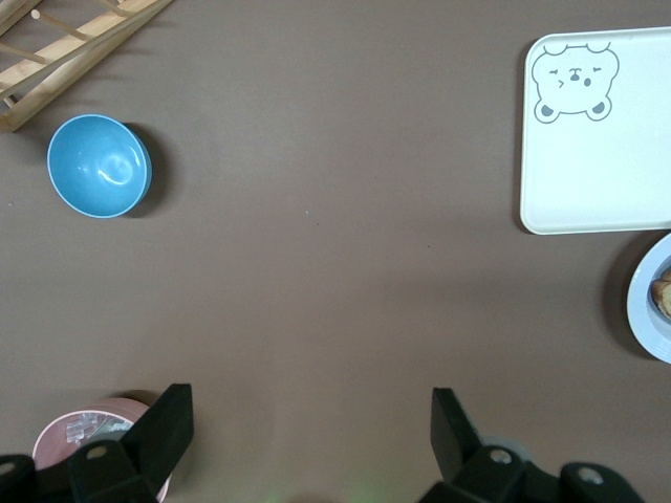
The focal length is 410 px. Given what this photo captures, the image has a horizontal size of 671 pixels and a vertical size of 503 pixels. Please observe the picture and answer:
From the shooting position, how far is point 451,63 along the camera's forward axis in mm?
550

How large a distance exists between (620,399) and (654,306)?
163mm

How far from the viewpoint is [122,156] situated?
1.873ft

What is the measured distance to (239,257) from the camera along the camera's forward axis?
0.609 m

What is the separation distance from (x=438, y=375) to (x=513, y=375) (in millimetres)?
116

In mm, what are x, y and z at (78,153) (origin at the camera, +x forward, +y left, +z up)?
(556, 360, 142)

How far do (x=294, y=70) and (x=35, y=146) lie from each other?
39.3 centimetres

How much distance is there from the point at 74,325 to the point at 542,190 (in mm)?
739

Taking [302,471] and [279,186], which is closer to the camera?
[279,186]

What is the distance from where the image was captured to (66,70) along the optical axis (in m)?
0.543

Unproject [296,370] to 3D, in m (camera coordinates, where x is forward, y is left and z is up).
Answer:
(0.641, 0.067, -0.180)

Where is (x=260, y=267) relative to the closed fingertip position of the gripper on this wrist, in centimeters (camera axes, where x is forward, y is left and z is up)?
(44.7, 10.7, 4.5)

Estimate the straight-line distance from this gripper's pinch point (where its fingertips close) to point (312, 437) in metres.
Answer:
0.552

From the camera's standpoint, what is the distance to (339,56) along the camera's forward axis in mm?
552

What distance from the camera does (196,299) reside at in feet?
2.046

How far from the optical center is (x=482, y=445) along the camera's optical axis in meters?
0.118

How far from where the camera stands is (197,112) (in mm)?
571

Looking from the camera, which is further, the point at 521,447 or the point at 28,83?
the point at 521,447

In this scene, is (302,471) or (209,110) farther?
(302,471)

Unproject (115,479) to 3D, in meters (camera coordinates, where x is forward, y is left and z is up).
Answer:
(0.093, 0.051, -0.051)

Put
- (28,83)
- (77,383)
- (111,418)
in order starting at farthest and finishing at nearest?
(77,383), (111,418), (28,83)

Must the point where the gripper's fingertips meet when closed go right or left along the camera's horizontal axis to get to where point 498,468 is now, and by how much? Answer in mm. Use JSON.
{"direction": "right", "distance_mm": 50}

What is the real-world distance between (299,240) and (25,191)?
1.359 ft

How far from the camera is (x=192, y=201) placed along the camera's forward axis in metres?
0.595

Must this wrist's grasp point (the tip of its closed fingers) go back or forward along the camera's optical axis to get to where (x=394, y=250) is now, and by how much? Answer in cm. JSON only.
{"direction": "forward", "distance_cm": 43.7}

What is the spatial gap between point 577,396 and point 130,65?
0.830m

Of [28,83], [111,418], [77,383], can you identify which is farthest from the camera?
[77,383]
